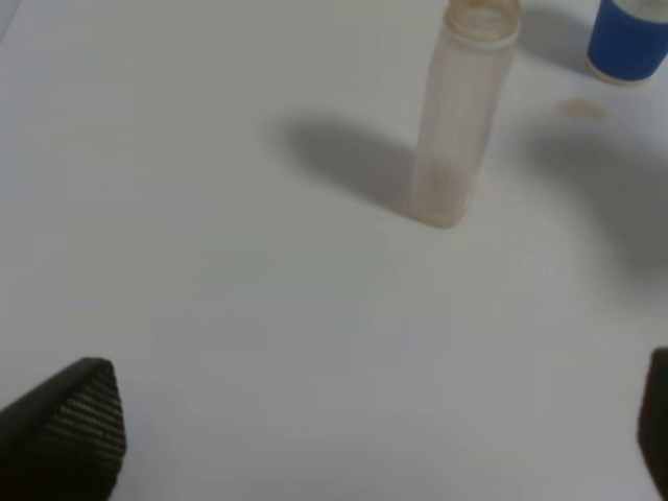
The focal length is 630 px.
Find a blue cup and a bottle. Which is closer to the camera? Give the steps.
Blue cup: at (629, 37), depth ≈ 51.0 cm
Bottle: at (474, 52), depth ≈ 34.3 cm
Depths: 34.3 < 51.0
Closer to the camera: bottle
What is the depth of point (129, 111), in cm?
50.2
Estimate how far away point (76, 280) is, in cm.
39.8
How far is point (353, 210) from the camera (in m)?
0.45
